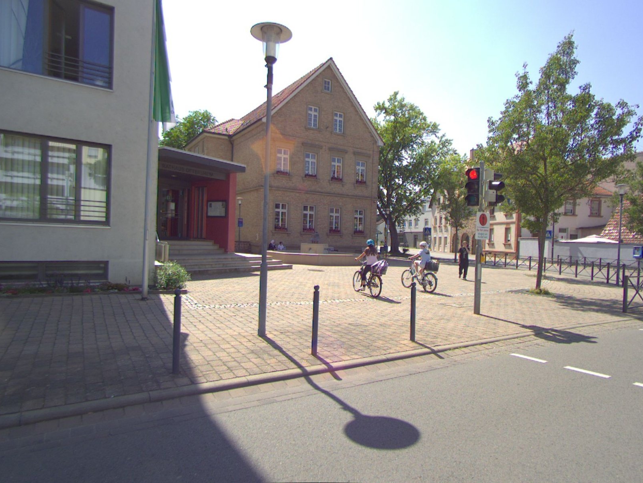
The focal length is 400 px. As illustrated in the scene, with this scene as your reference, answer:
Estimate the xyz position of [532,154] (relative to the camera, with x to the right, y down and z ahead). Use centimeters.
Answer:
(678, -268, 1283)

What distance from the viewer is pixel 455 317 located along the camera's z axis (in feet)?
26.1

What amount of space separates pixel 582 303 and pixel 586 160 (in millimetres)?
3735

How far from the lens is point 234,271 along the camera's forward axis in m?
14.1

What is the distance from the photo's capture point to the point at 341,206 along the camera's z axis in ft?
111

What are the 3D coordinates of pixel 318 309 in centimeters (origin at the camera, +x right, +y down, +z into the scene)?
(-7, 136, 821)

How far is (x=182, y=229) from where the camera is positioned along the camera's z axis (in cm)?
1968

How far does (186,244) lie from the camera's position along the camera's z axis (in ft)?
54.9

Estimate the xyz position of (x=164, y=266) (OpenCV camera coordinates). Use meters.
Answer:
(-3.81, 0.59, 9.54)

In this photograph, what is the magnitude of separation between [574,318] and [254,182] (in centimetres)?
2532

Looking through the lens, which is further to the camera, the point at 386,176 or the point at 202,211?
the point at 386,176

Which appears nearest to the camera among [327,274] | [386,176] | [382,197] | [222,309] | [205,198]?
[222,309]

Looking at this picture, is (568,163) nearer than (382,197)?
Yes

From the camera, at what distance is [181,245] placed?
1654cm

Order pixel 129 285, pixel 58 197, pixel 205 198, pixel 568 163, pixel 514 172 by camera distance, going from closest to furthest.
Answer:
pixel 129 285 → pixel 58 197 → pixel 568 163 → pixel 514 172 → pixel 205 198

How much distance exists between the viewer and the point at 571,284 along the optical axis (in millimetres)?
16451

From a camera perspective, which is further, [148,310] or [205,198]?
[205,198]

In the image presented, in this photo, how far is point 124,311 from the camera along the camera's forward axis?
700 cm

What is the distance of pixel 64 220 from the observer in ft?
31.0

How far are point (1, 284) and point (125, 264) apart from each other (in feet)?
8.39

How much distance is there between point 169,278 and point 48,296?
251cm

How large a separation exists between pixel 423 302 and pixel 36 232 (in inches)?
363

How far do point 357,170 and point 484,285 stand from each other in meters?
21.9
